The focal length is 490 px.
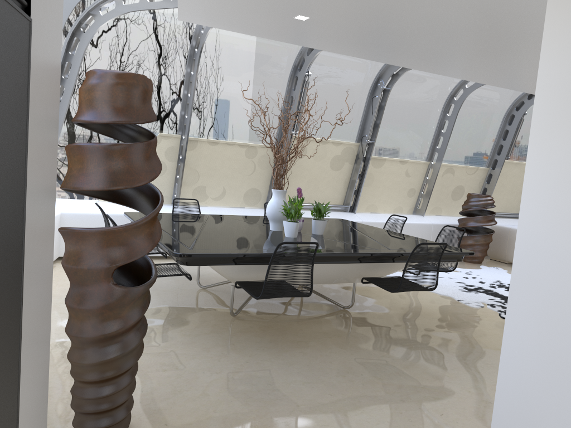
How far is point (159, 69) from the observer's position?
21.6 ft

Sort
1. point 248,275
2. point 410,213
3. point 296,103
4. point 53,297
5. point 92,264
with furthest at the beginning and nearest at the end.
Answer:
point 410,213
point 296,103
point 53,297
point 248,275
point 92,264

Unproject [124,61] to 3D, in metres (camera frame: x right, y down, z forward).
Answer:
(-2.07, -1.97, 6.36)

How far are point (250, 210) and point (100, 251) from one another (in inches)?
210

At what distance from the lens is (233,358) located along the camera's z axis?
144 inches

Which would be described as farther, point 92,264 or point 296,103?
point 296,103

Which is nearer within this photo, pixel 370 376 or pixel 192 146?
pixel 370 376

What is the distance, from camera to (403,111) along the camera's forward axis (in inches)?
332

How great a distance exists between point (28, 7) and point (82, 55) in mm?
5042

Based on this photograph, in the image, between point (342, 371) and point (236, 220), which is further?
point (236, 220)

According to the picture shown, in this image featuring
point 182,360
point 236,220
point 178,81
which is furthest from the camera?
point 178,81

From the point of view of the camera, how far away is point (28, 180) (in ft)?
4.93

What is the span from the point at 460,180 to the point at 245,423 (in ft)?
25.9

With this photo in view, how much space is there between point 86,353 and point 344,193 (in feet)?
21.5

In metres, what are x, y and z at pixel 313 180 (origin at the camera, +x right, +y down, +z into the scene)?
(0.47, -0.55, 8.20)

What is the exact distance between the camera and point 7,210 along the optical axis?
1.28 metres

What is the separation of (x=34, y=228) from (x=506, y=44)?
200 inches

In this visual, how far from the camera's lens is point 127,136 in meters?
2.62

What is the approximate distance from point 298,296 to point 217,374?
2.78 feet

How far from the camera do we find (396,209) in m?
9.20

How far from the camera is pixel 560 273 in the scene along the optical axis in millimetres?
2125

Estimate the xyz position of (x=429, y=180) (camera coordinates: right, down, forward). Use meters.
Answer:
(2.65, -0.62, 9.08)

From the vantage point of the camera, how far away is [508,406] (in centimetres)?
239
